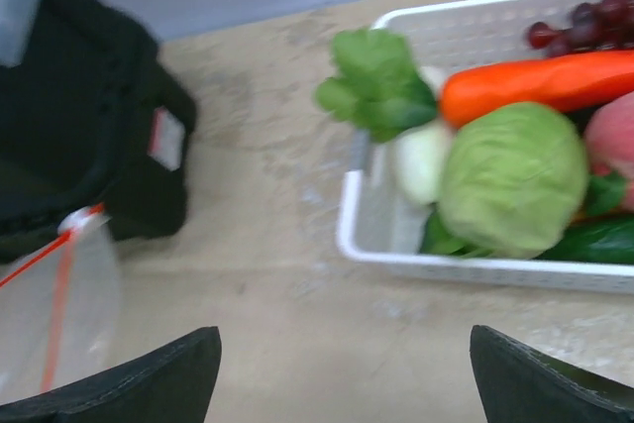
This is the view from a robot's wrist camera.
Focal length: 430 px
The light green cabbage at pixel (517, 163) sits 14.6 centimetres from the gripper's fingertips.
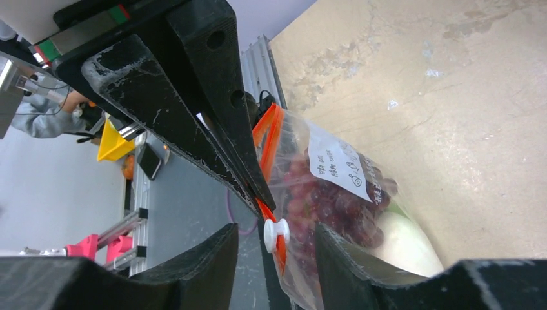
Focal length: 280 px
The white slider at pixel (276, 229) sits 1.8 centimetres from the gripper's fingertips.
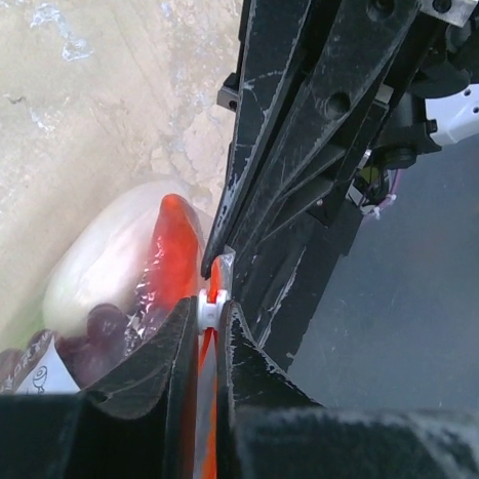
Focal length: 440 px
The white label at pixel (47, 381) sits 11.6 centimetres from the gripper's fingertips.
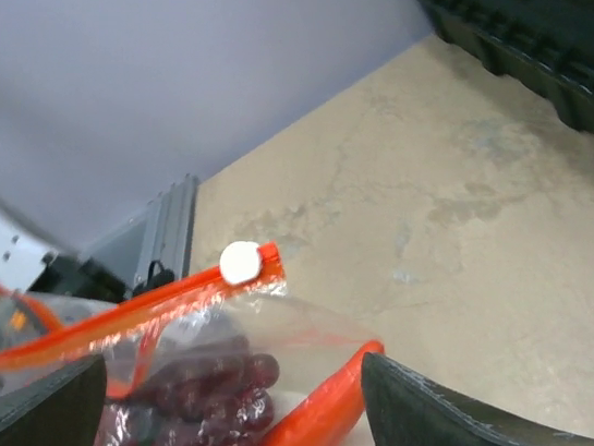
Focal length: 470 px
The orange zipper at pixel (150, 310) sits 4.3 centimetres from the gripper's fingertips.
